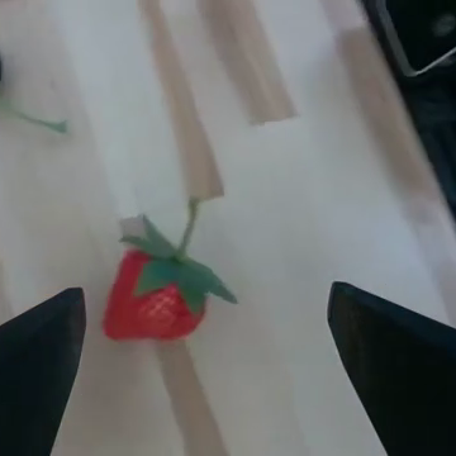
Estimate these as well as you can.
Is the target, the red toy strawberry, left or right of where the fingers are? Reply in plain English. My answer: left.
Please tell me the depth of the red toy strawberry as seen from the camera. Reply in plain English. I'd say 12 cm.
